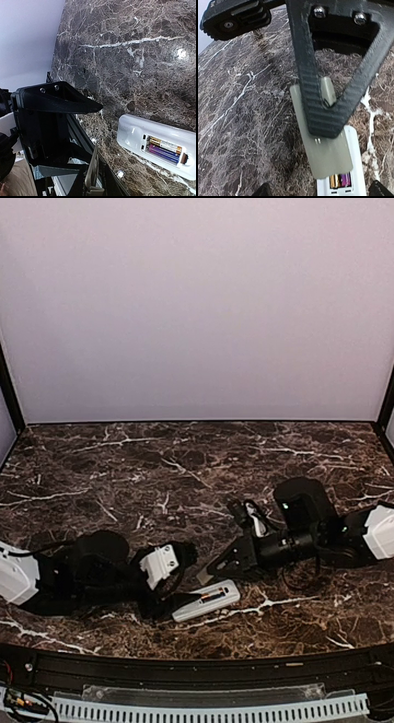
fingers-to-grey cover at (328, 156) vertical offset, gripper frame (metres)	up by 0.026
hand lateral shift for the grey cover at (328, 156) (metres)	right by 0.004
